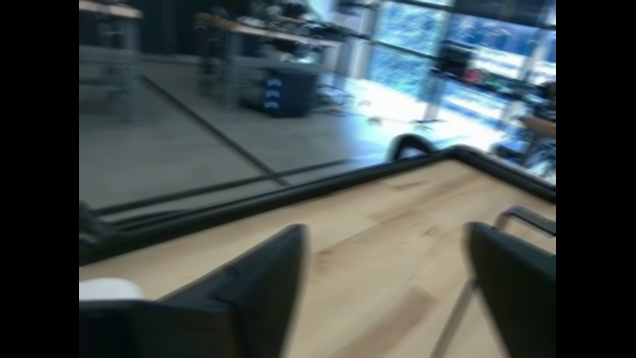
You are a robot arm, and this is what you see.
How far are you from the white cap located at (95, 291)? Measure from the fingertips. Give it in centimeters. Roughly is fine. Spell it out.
nineteen centimetres
